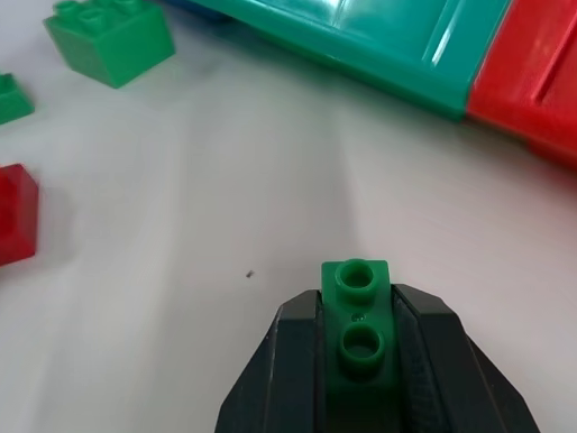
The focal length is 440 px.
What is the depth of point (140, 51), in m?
0.175
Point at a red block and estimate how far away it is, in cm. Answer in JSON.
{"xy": [9, 190], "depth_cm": 12.8}
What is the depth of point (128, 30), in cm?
16.7
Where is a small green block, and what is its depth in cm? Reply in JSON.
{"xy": [360, 374], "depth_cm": 8.0}
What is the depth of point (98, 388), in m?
0.107
